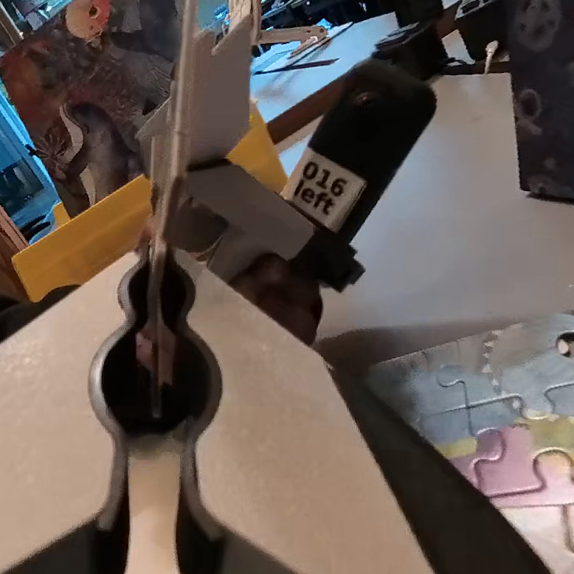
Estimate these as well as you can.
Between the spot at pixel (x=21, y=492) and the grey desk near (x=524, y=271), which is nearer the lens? The spot at pixel (x=21, y=492).
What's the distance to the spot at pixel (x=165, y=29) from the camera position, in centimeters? 59.2 cm.
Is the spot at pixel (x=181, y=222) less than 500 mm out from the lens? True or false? True.
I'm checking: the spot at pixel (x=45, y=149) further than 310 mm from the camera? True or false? True.
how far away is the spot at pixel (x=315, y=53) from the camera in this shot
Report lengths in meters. 1.292 m.
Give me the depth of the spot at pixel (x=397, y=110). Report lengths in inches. 11.8 in.
